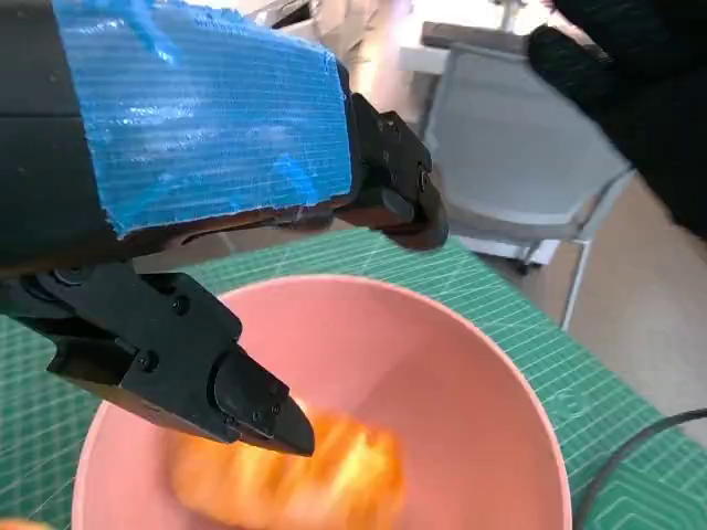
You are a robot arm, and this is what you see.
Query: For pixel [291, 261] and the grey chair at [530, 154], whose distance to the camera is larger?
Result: As for pixel [291, 261] and the grey chair at [530, 154], the farther away is the grey chair at [530, 154].
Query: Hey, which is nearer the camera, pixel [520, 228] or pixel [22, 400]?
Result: Weighing pixel [520, 228] against pixel [22, 400] for camera distance, the nearer is pixel [22, 400].
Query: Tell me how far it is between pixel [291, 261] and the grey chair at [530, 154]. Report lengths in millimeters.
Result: Going straight from pixel [291, 261] to the grey chair at [530, 154] covers 696 mm.
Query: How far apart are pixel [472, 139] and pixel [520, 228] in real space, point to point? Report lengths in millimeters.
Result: Pixel [472, 139] and pixel [520, 228] sit about 272 mm from each other.
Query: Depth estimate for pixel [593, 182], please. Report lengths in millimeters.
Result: Relative to the camera, pixel [593, 182] sits at a depth of 931 mm.
